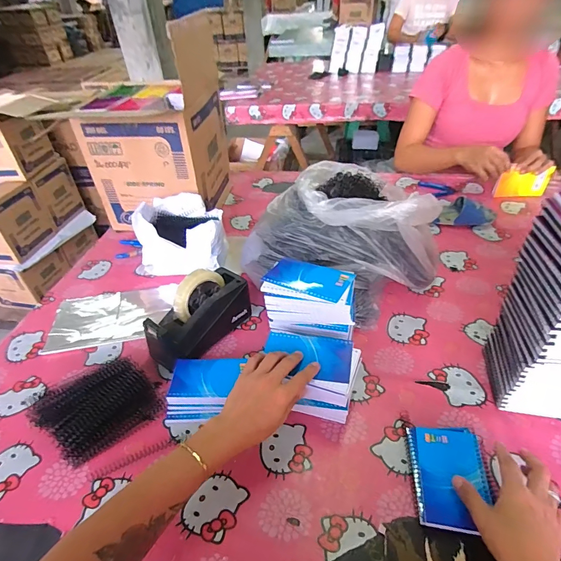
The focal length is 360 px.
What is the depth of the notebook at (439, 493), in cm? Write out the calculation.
Endpoints: (443, 428), (460, 532)
Real size ≈ 14.2 cm
Size in the image = √((460 - 443)² + (532 - 428)²) = 105 px
Distance from the camera = focal length · real size / size in the image = 360 · 14.2 / 105 = 48.7 cm
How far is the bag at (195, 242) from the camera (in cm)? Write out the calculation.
Endpoints: (134, 233), (225, 233)
Real size ≈ 21.7 cm
Size in the image = 225 - 134 = 91 px
Distance from the camera = focal length · real size / size in the image = 360 · 21.7 / 91 = 85.8 cm
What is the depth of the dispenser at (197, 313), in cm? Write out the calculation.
Endpoints: (150, 355), (244, 279)
Real size ≈ 22.1 cm
Size in the image = √((244 - 150)² + (355 - 279)²) = 121 px
Distance from the camera = focal length · real size / size in the image = 360 · 22.1 / 121 = 65.8 cm
